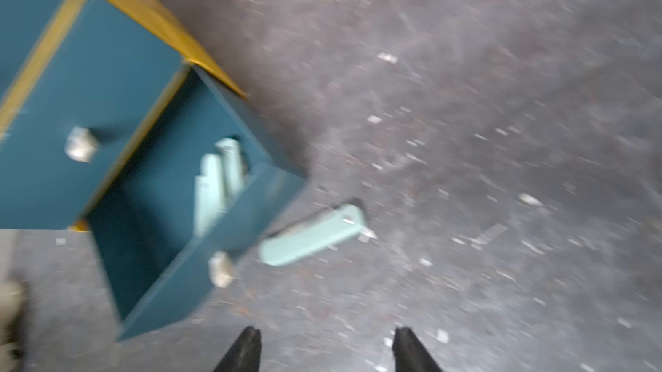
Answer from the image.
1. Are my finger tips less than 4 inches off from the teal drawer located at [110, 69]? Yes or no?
No
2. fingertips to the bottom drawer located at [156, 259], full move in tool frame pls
Left: 7.3 inches, down: 4.6 inches, forward: 6.6 inches
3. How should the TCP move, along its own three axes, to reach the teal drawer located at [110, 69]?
Left: 6.1 inches, up: 2.5 inches, forward: 5.7 inches
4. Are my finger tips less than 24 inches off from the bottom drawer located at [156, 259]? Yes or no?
Yes
